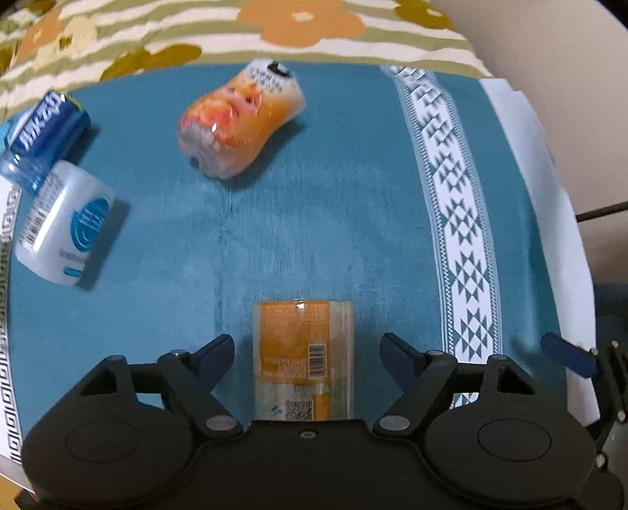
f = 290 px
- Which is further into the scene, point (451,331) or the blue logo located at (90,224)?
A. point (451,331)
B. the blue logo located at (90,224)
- A
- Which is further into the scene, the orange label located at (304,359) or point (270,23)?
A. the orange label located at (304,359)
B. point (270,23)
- B
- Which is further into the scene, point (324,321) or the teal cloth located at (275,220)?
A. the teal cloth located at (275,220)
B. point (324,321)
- A
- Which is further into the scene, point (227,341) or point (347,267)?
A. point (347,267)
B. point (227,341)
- A
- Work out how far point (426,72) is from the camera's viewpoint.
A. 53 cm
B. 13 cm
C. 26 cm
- C
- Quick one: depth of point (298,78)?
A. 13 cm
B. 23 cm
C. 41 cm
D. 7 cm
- B
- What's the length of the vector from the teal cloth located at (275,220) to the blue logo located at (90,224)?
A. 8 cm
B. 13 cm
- B
